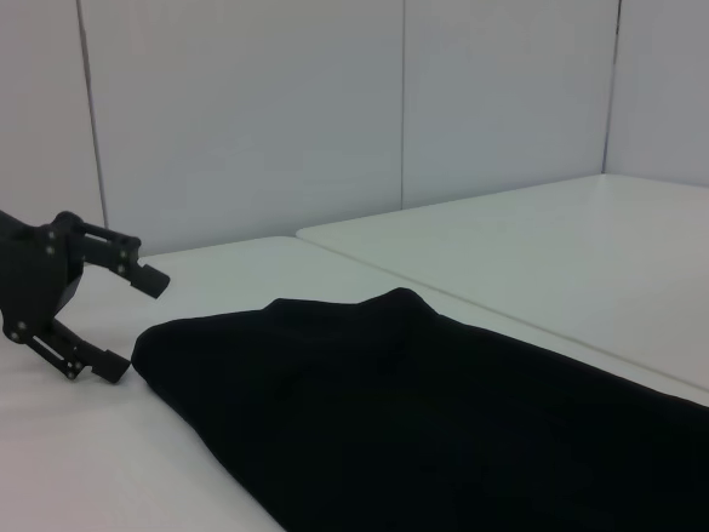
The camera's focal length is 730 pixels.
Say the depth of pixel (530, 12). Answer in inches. 40.0
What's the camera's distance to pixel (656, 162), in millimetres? 1117
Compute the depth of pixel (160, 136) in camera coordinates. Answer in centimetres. 78.0
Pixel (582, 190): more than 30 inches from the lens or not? Yes
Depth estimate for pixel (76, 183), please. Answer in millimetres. 745
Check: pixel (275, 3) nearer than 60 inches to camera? Yes
